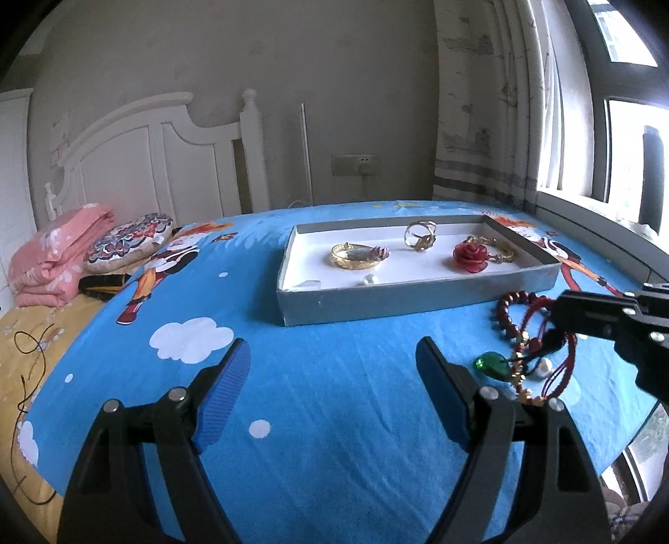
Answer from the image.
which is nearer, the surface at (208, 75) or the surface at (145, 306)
the surface at (145, 306)
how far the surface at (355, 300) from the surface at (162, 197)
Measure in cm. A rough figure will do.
approximately 113cm
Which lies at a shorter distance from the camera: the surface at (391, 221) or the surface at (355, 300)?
the surface at (355, 300)
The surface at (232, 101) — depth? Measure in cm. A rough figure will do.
approximately 80cm
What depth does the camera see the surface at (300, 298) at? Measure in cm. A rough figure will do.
approximately 19cm
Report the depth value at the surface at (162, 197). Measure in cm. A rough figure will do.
approximately 93cm
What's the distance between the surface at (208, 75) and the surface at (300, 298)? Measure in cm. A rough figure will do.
approximately 111cm
